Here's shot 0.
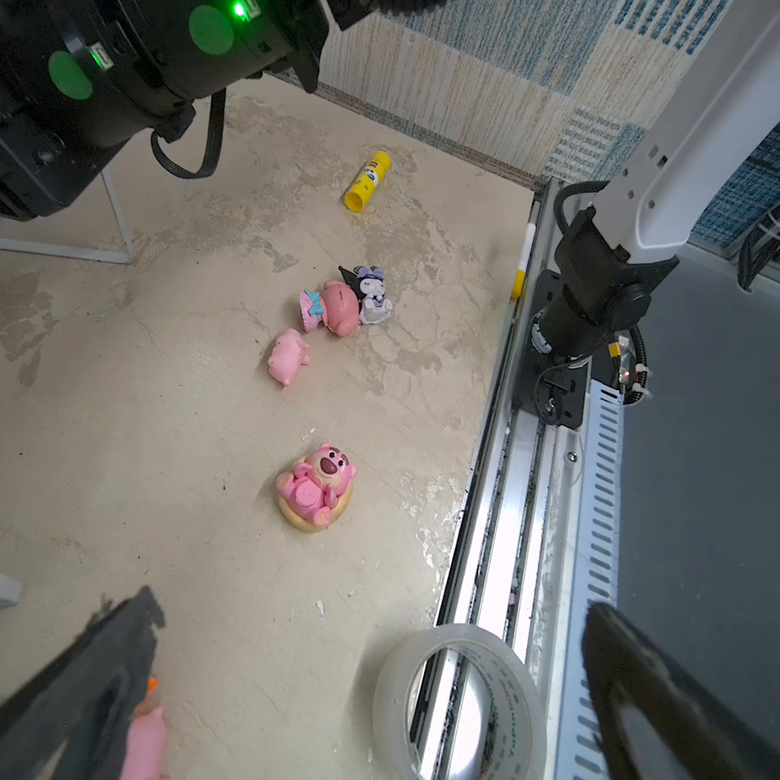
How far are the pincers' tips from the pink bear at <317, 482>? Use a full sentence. The separation between the fingertips and the pink bear at <317, 482> measures 23.5 centimetres.
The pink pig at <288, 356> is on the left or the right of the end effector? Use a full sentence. The pink pig at <288, 356> is positioned to the gripper's left.
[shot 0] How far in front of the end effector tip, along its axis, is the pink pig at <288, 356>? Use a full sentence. Measured along the approach axis, the fingertips are short of the pink pig at <288, 356> by 29.0 centimetres.
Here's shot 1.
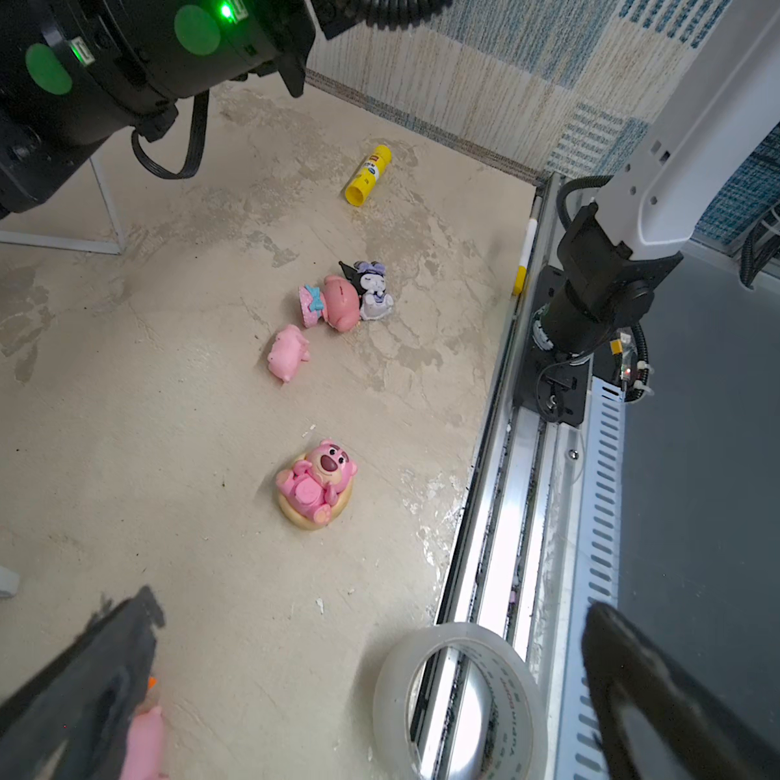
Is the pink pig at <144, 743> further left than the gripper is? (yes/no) yes
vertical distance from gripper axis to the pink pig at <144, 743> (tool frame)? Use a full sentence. The end-effector-frame vertical offset from the gripper line to the pink pig at <144, 743> comes out to 19.3 centimetres down.
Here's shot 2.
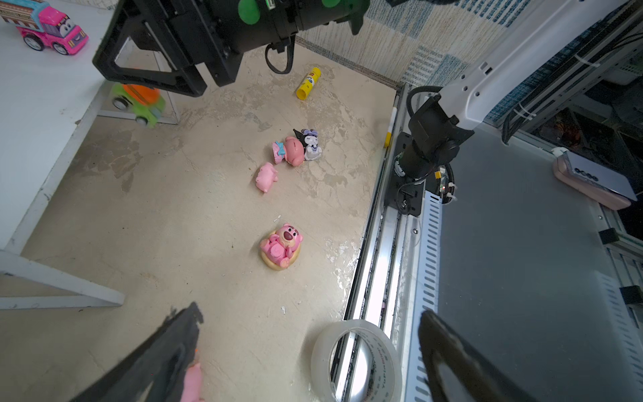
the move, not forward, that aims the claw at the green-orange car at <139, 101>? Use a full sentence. The end effector points straight at the green-orange car at <139, 101> after shifting 17.0 centimetres left and 6.4 centimetres up.
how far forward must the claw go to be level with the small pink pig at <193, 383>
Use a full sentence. For the fingertips to be even with the small pink pig at <193, 383>, the arm must advance 7.1 centimetres.
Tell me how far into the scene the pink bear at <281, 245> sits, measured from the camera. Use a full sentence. Judging by eye, the pink bear at <281, 245> is 31.6 centimetres from the camera.
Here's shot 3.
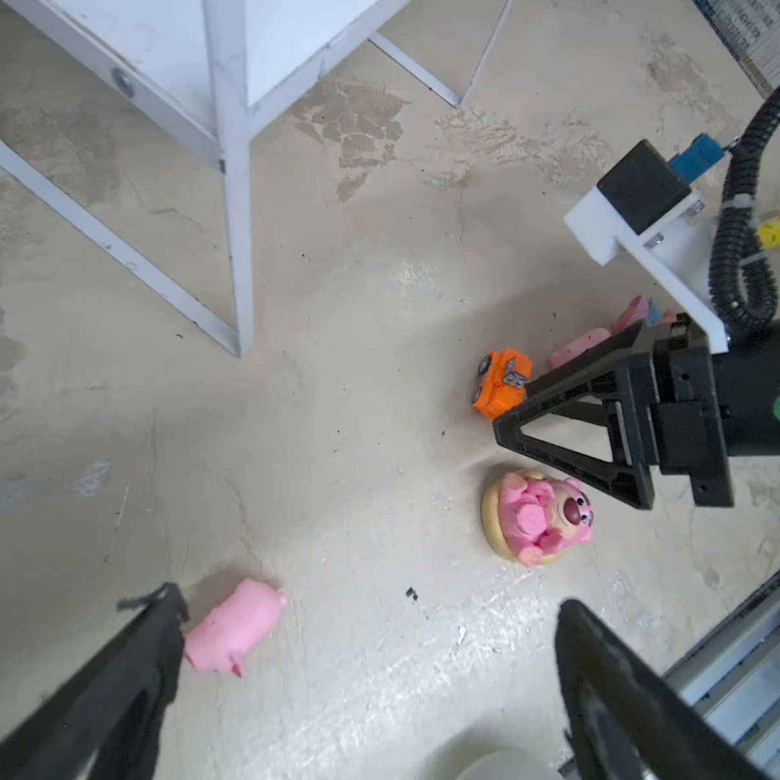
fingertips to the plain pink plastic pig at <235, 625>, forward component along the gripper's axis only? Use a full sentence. In the pointing direction, the distance still to close between the jaws and the plain pink plastic pig at <235, 625> is 7.5 centimetres.
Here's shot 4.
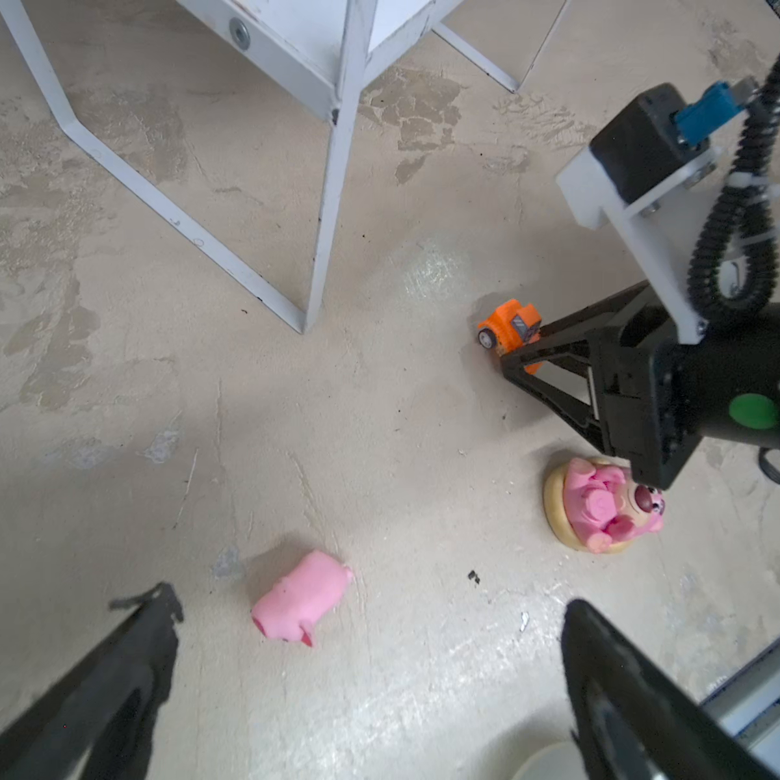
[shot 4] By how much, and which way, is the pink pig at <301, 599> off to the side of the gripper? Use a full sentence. The off-center distance of the pink pig at <301, 599> from the gripper centerline is 3.0 centimetres left.
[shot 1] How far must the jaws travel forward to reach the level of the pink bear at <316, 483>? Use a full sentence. The approach depth from the fingertips to the pink bear at <316, 483> is about 19.4 centimetres.
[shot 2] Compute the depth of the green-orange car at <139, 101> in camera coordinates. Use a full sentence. The distance between the lens and the green-orange car at <139, 101> is 23.0 centimetres.
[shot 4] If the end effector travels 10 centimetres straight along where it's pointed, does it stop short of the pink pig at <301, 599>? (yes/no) no
